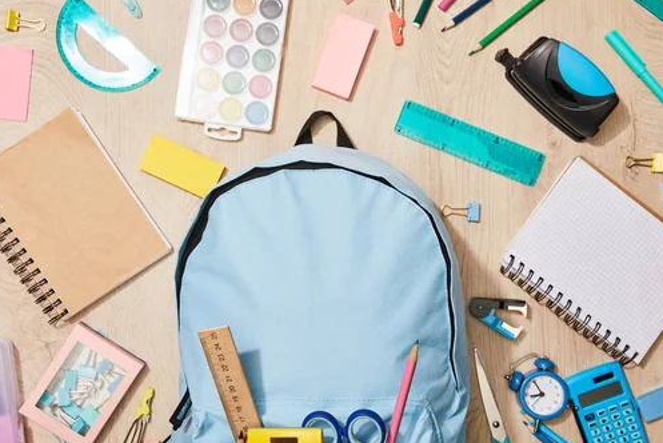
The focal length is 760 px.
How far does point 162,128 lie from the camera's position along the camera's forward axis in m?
0.90

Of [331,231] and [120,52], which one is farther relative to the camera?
[120,52]

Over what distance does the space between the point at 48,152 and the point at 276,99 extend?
0.28m

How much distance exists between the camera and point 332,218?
2.50ft

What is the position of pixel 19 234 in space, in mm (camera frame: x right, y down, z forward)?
(-370, 15, 891)

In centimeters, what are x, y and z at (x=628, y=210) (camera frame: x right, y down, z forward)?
(35, -1, 90)

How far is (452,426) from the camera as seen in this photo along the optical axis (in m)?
0.79

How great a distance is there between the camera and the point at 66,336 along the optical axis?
90 cm

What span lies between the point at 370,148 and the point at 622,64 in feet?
1.04

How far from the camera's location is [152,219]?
898mm

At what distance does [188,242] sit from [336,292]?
0.18 metres

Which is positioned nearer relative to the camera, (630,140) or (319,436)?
(319,436)

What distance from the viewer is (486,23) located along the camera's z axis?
91 cm

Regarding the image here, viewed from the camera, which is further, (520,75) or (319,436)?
(520,75)

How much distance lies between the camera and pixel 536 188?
2.98ft

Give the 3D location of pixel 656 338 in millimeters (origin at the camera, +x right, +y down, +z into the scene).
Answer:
(388, 139, 905)

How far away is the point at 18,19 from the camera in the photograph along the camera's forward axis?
0.90 m

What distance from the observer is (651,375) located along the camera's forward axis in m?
0.91

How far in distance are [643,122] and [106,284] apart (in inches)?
26.4

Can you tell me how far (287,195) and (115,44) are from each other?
0.31 m

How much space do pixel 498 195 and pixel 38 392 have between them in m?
0.60
